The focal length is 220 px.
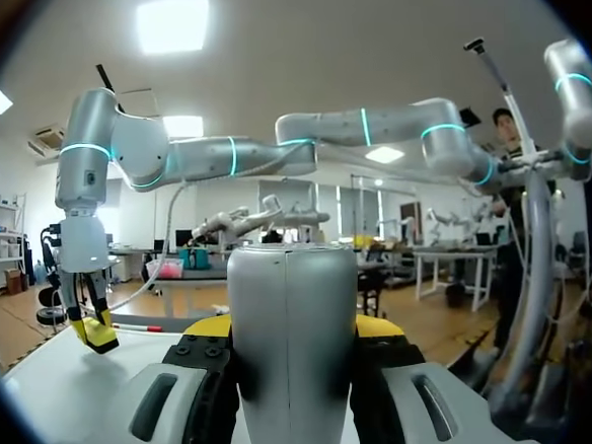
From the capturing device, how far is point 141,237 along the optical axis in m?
3.658

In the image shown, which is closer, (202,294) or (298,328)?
(298,328)

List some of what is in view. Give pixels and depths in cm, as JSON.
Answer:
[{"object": "probe", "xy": [290, 340], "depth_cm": 6.7}]

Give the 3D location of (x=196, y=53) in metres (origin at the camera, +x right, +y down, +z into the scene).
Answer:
(-0.926, -1.565, 1.362)

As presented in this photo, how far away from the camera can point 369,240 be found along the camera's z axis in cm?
431.0

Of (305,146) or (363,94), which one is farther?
(363,94)

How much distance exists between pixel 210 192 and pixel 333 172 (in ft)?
8.988

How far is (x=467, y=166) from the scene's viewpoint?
38.2cm

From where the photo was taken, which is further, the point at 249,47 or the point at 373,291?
the point at 373,291

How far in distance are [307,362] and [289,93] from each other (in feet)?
8.719

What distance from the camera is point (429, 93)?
1.904m

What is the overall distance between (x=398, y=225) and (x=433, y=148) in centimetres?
467.0

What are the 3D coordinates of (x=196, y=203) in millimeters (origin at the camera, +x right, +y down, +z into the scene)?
(-2099, -398, 4169)

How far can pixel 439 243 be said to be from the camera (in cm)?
287.6

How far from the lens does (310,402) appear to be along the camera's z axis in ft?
0.210

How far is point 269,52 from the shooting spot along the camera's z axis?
59.62 inches

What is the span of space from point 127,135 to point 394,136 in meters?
0.555

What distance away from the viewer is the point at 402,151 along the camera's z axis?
3.609m
